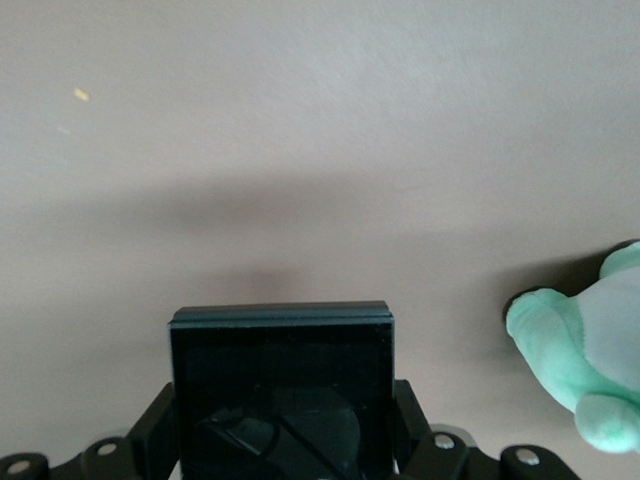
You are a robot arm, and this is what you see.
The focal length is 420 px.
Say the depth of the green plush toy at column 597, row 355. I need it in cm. Around 18.4 centimetres.
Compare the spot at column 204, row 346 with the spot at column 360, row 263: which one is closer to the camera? The spot at column 204, row 346.
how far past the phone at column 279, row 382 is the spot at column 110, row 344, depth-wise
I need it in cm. Around 12.4 centimetres.
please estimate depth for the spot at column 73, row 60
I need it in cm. Around 21.9 centimetres.
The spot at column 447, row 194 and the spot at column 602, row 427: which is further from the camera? The spot at column 447, row 194.
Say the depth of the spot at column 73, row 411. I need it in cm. Around 27.4 centimetres.
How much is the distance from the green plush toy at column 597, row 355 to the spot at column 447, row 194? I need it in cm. Around 10.8 centimetres.
